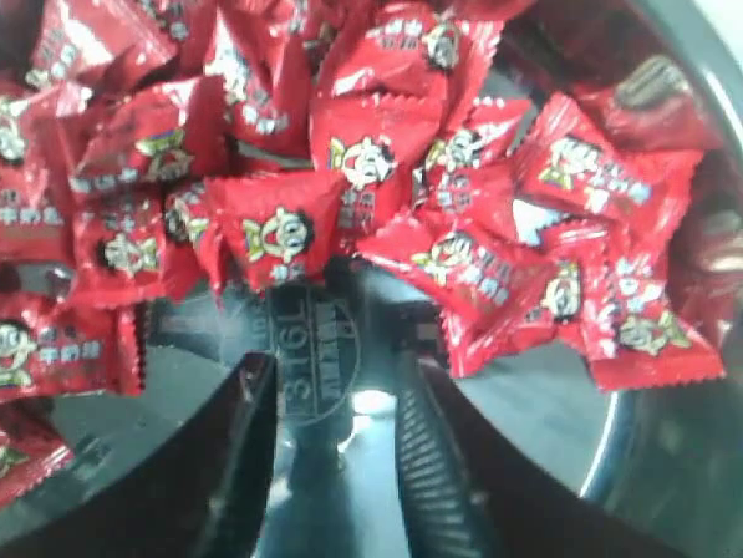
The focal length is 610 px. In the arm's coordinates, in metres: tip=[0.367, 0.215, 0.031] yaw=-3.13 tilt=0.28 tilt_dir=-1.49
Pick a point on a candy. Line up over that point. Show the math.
Candy: pixel (273, 236)
Spot straight below the gripper: (340, 339)
Offset right in the picture ≈ -0.016 m
Offset up in the picture ≈ 0.030 m
Picture right, in the arm's axes = (cos(yaw), sin(yaw)) = (cos(-3.13), sin(-3.13)) = (-1.000, -0.012)
Picture up, in the arm's axes = (-sin(yaw), cos(yaw)) = (0.012, -1.000)
Move = offset right × picture right + offset up × picture up = -0.016 × (-1.000, -0.012) + 0.030 × (0.012, -1.000) = (0.016, -0.030) m
Target = tip + move = (0.367, 0.215) + (0.016, -0.030) = (0.383, 0.185) m
Distance to move = √(0.016² + (-0.030)²) = 0.034 m
Already lined up (within 0.02 m)? 0.034 ≥ 0.02, so no
